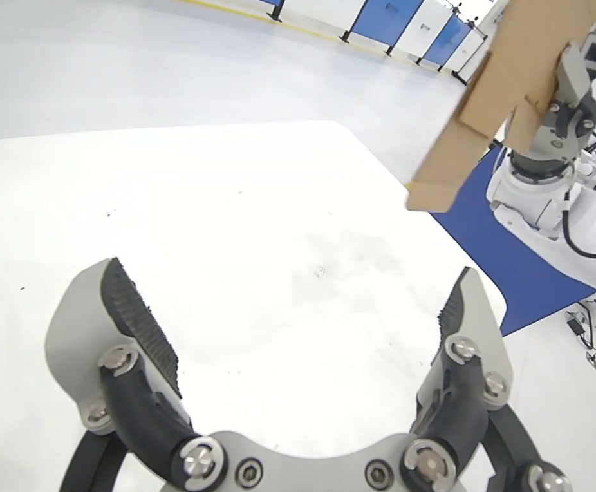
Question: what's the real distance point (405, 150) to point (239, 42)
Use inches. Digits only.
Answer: 68.4

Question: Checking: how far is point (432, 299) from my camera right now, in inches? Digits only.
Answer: 20.7

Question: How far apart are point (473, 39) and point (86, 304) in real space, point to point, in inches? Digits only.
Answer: 302.2

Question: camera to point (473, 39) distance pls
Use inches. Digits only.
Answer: 224.4

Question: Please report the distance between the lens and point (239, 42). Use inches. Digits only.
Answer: 103.1

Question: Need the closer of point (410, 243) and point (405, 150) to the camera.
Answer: point (410, 243)

